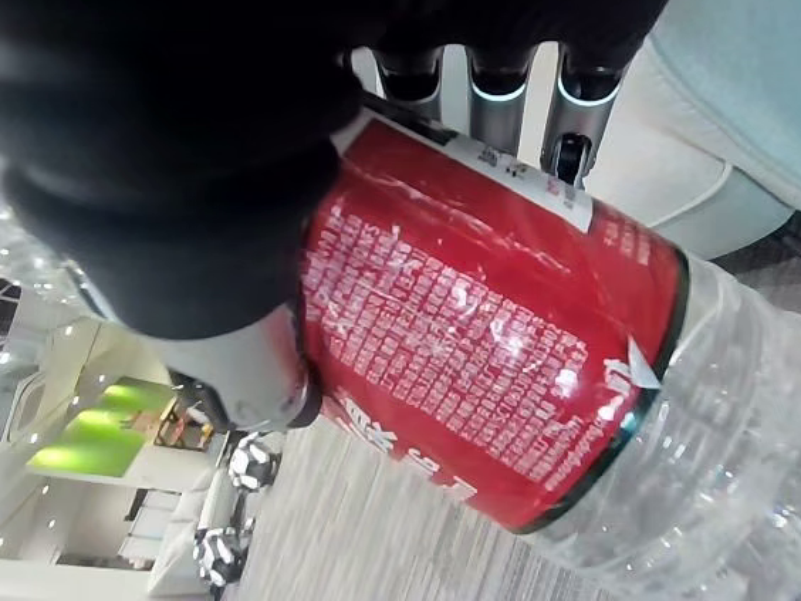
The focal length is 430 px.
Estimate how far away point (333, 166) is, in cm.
6.1
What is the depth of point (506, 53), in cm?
7.7
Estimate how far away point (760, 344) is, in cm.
7.4
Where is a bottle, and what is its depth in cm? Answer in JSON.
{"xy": [578, 377], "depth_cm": 7.1}
